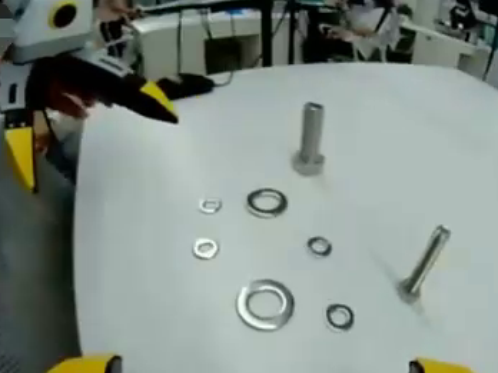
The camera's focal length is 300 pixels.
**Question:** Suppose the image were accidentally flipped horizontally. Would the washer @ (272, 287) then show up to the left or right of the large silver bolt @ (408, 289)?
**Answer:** Right.

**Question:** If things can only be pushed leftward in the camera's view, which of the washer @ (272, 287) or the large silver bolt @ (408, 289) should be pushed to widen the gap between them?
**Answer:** The washer.

